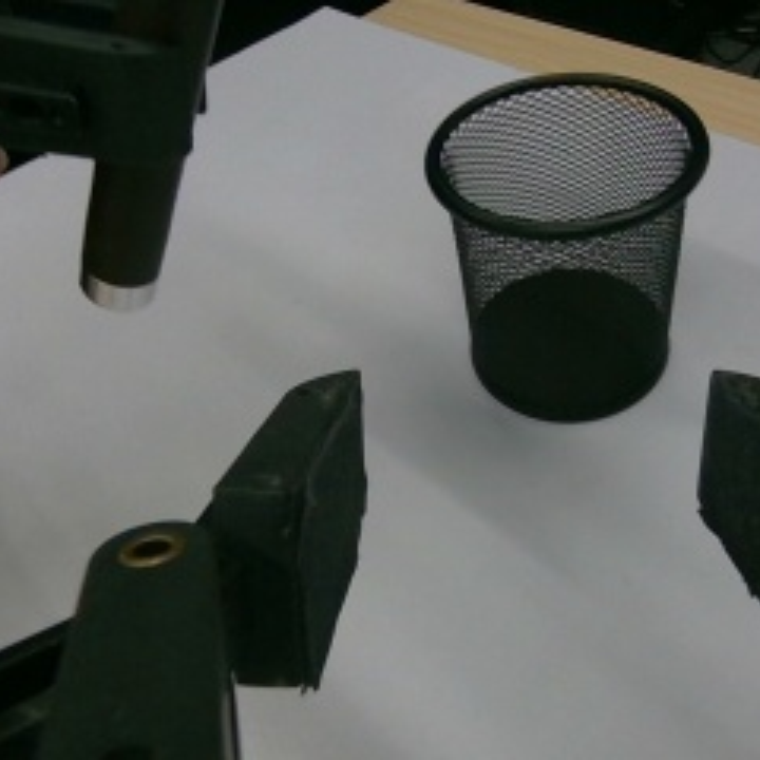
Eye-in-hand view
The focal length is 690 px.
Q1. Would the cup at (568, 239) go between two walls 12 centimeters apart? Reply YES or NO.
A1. YES

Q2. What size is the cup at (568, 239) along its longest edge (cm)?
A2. 12.7 centimeters end to end.

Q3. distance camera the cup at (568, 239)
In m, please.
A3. Around 0.195 meters.

